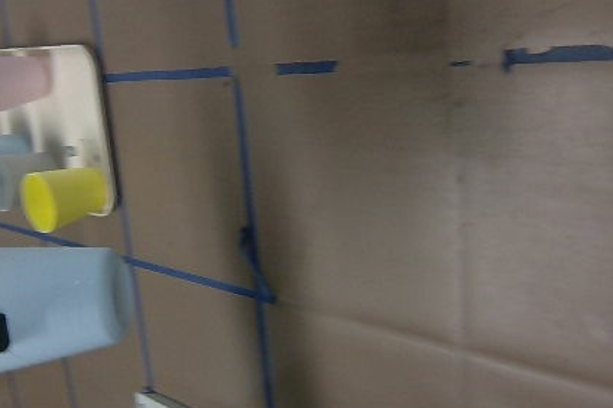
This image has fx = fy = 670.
- the IKEA cup at <62, 196> width across: 0.066 meters
- the IKEA cup at <62, 196> longest visible dimension: 0.105 meters
- the IKEA cup at <62, 196> camera distance: 0.811 meters
